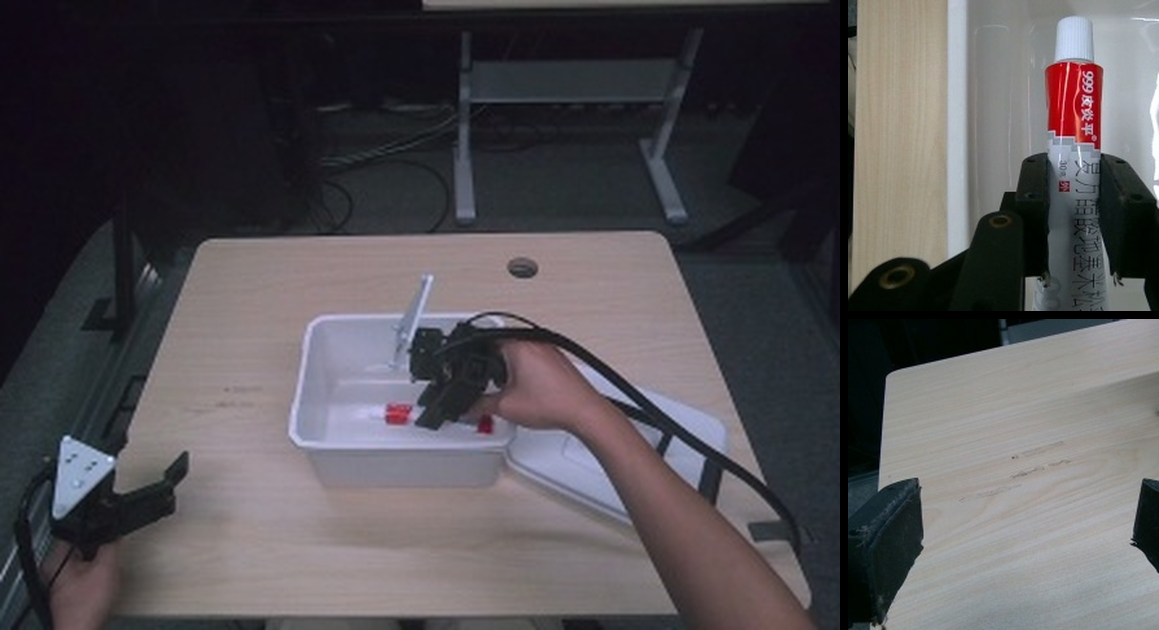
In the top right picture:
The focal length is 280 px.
Query: Please give distance of the spot at pixel (1012, 62) from the spot at pixel (901, 30).
[A] 46 millimeters
[B] 100 millimeters
Result: B
Query: Depth to the spot at pixel (901, 30), please.
[A] 618 millimeters
[B] 252 millimeters
[C] 967 millimeters
[D] 395 millimeters
Result: B
Query: Distance between the spot at pixel (1115, 62) and the spot at pixel (942, 20) please
[A] 149 millimeters
[B] 290 millimeters
[C] 77 millimeters
[D] 564 millimeters
Result: A
Query: The spot at pixel (901, 153): more than 100 millimeters from the lens or not?
[A] Yes
[B] No
Result: A
Query: Estimate the camera's range to the spot at pixel (1115, 62).
[A] 745 millimeters
[B] 216 millimeters
[C] 116 millimeters
[D] 401 millimeters
Result: B
Query: camera to the spot at pixel (1012, 62) distance pls
[A] 120 millimeters
[B] 62 millimeters
[C] 450 millimeters
[D] 232 millimeters
Result: D
Query: What distance separates the spot at pixel (872, 258) from the camera?
[A] 122 millimeters
[B] 62 millimeters
[C] 241 millimeters
[D] 476 millimeters
Result: C
